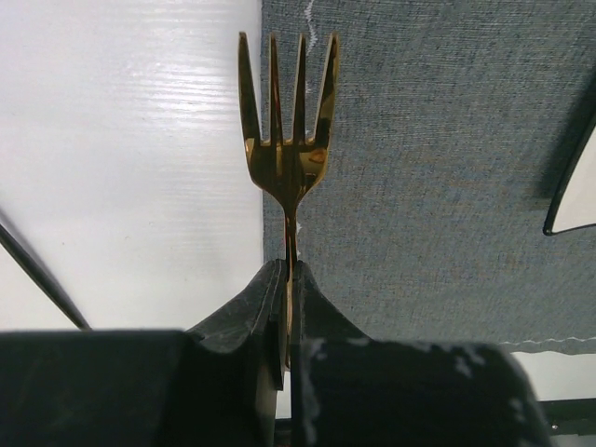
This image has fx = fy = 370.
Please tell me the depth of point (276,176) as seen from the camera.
~112 mm
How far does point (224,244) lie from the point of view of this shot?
~234 mm
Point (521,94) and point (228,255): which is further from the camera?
Point (228,255)
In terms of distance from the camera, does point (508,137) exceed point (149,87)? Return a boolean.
True
